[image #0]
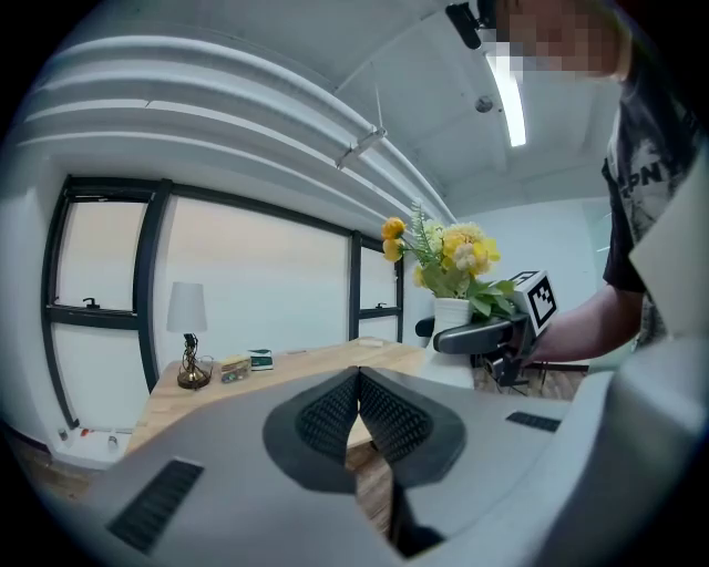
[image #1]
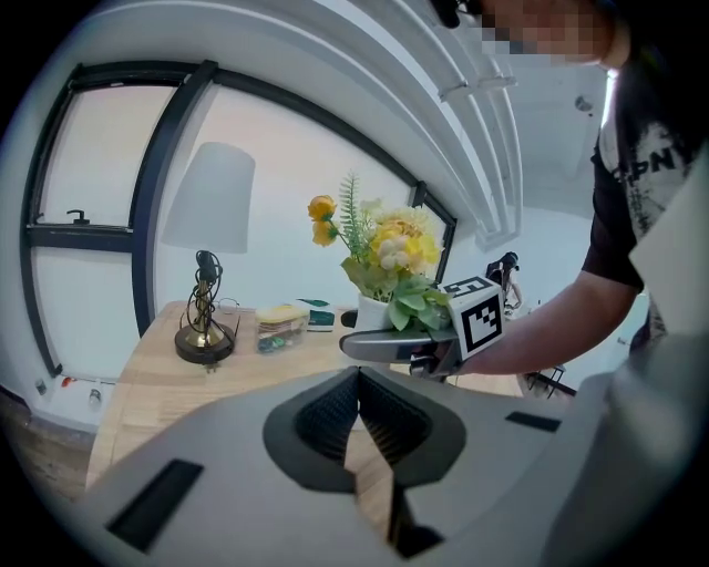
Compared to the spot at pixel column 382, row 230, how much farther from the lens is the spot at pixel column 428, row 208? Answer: ~130.2 cm
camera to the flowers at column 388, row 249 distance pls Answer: ~17.6 cm
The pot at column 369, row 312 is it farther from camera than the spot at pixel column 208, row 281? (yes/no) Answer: no
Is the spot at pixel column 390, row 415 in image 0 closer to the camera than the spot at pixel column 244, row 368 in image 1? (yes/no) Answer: yes
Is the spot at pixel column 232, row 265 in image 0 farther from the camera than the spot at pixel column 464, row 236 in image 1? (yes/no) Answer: no
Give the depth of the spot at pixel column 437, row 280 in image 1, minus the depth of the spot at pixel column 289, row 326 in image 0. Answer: 76.2 cm
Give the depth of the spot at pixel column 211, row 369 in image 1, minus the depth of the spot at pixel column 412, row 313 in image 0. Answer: -196.7 cm
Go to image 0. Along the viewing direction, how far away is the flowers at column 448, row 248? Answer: ~20.3 cm
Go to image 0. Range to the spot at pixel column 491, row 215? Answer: ~205.6 cm
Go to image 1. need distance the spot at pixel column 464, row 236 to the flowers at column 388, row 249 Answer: ~218.1 cm
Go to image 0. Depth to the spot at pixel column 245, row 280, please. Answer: ~105.7 cm
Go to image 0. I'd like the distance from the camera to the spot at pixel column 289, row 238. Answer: ~130.2 cm
